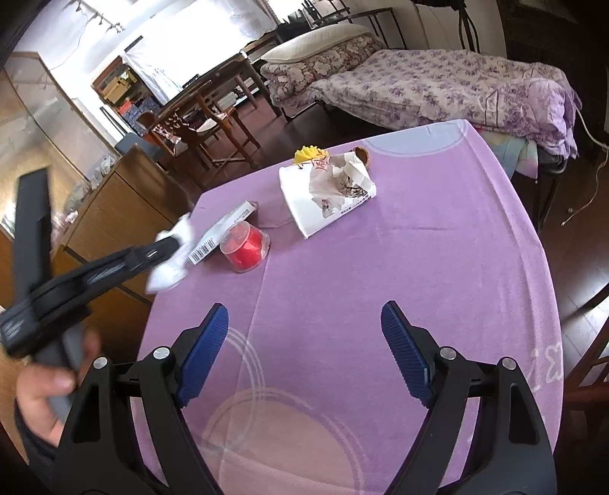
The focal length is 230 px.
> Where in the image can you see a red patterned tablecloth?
Not in the image
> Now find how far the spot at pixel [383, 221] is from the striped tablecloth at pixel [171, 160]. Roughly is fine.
Not visible
> Which is more close to camera, the spot at pixel [432, 92] or the torn white paper bag?
The torn white paper bag
> Can the camera see the tissue right now? Yes or no?
Yes
